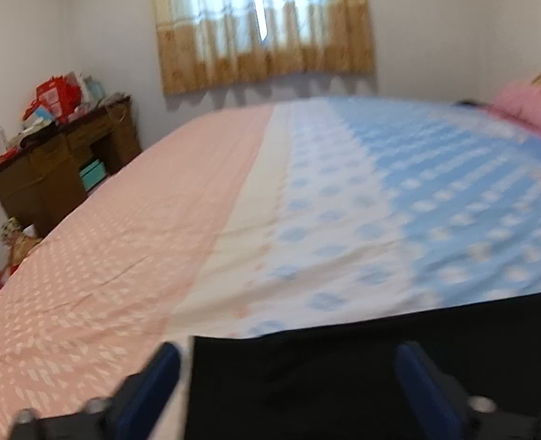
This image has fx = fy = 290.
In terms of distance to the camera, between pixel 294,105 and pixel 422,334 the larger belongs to pixel 294,105.
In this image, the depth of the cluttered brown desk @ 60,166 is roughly 53.9in.
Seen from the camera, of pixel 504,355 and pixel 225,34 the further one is pixel 225,34.
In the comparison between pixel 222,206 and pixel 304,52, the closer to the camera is pixel 222,206.
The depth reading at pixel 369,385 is 6.4in.
